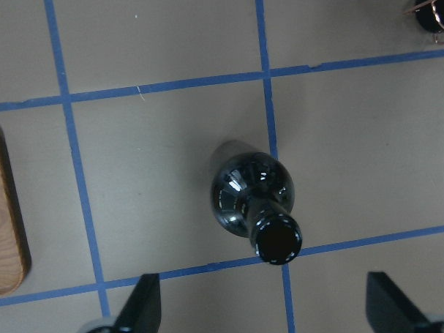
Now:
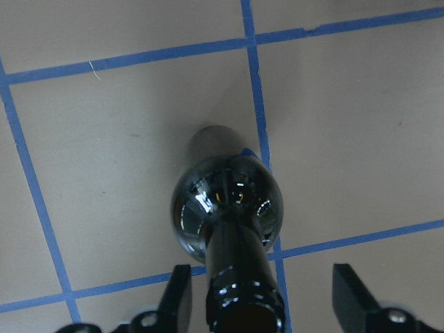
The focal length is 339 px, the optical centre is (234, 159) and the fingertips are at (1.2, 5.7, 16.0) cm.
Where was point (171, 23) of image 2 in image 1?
[203, 58]
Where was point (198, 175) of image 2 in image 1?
[230, 168]
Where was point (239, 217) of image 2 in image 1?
[264, 192]
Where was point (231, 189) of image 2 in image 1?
[257, 174]
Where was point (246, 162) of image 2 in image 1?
[267, 157]
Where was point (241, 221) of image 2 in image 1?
[266, 194]
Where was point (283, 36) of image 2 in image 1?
[292, 71]
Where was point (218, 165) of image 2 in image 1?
[245, 160]
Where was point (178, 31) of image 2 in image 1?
[208, 64]
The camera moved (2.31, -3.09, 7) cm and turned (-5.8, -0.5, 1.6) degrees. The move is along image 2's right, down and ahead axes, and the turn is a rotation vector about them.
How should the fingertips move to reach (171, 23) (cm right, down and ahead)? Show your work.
Match in image 1: (203, 58)
Lens distortion: small
Corrected for the turn = (203, 58) rotated by (5.8, 0.5, -1.6) degrees = (202, 20)
Shift in x = 202 - 171 = 31 px
Pixels from centre = 202 - 234 = -32 px
Depth = (focal length · move right - pixels from centre · move ahead) / shift = (339 · 2.31 - (-32) · 7) / 31 = (783.09 - (-224)) / 31 = 1007.09 / 31 = 32.5 cm
Right of the camera = (x - centre x) · depth / focal length = (171 - 234) · 32.5 / 339 = -6.0 cm
Down from the camera = (y - centre y) · depth / focal length = (23 - 159) · 32.5 / 339 = -13.0 cm
From the fingertips = (right, down, depth) - fingertips = (-6.0, -13.0, 32.5) - (1.2, 5.7, 16.0) = (-7.2, -18.7, 16.5) cm
Between the fingers? no
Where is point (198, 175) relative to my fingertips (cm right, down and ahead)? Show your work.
Match in image 1: (230, 168)
Lens distortion: small
Corrected for the turn = (230, 168) rotated by (5.8, 0.5, -1.6) degrees = (233, 134)
Shift in y = 134 - 175 = -41 px
Pixels from centre = 134 - 159 = -25 px
Depth = (focal length · move down - pixels from centre · move ahead) / shift = (339 · (-3.09) - (-25) · 7) / (-41) = (-1047.51 - (-175)) / (-41) = -872.51 / (-41) = 21.3 cm
Right of the camera = (x - centre x) · depth / focal length = (198 - 234) · 21.3 / 339 = -2.3 cm
Down from the camera = (y - centre y) · depth / focal length = (175 - 159) · 21.3 / 339 = 1.0 cm
From the fingertips = (right, down, depth) - fingertips = (-2.3, 1.0, 21.3) - (1.2, 5.7, 16.0) = (-3.5, -4.7, 5.3) cm
Between the fingers? no
